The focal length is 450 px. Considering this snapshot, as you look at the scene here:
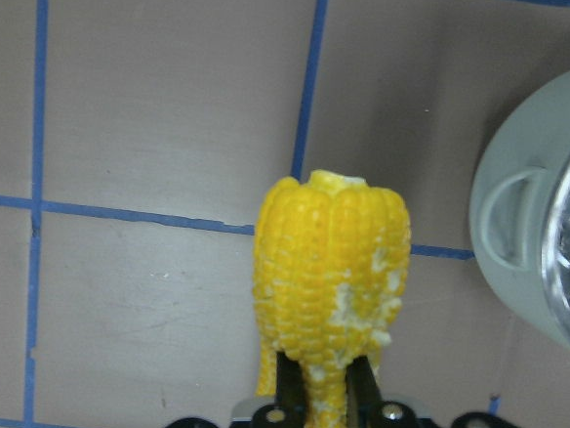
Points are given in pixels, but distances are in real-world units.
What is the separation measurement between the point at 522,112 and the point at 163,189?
1.045ft

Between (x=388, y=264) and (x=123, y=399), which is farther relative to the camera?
(x=123, y=399)

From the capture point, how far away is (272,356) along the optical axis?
0.146 meters

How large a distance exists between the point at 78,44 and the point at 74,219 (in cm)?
15.8

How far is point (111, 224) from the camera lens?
430 mm

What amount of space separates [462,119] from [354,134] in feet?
0.325

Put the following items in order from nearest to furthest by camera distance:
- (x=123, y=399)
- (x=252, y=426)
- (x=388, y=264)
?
(x=252, y=426) → (x=388, y=264) → (x=123, y=399)

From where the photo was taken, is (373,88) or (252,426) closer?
(252,426)

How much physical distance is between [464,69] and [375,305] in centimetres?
34.2

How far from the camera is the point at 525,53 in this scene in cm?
40.5

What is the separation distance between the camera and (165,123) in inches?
16.27

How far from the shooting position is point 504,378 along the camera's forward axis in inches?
18.44

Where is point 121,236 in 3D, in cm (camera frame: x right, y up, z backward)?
(-15.6, -2.2, -43.3)

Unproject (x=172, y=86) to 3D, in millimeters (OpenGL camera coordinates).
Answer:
(-101, 114, -407)

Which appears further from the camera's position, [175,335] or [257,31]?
[175,335]

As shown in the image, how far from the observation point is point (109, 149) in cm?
41.7

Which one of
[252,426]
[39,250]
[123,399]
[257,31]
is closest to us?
[252,426]

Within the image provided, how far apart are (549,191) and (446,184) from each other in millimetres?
132

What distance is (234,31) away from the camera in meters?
0.398

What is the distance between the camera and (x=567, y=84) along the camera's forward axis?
34.9 centimetres

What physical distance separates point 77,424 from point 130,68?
1.197ft

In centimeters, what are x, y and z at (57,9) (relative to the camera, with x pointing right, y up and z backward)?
(-19.8, 17.8, -39.3)

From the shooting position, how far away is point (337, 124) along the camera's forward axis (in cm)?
41.5
